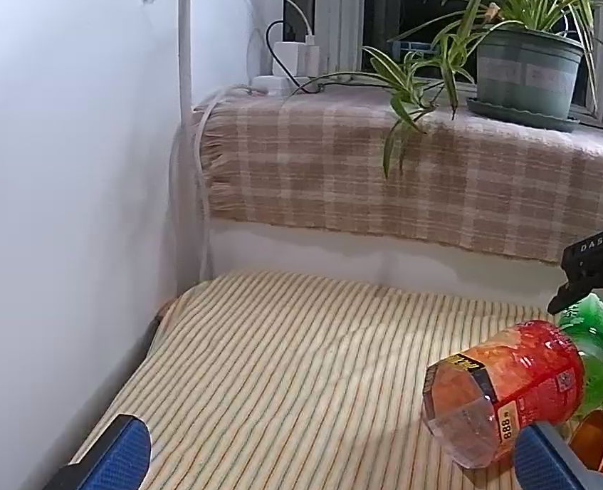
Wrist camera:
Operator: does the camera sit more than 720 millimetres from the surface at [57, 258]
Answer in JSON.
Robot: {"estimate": false}
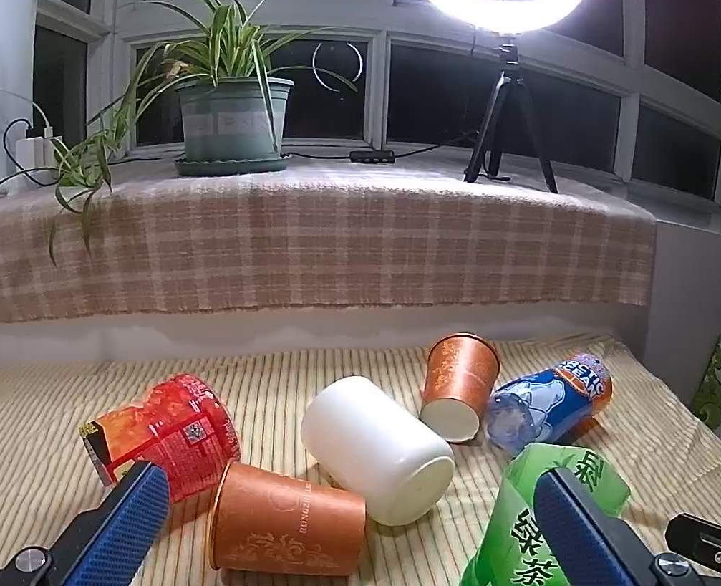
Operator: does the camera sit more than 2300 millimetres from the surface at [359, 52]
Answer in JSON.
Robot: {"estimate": false}
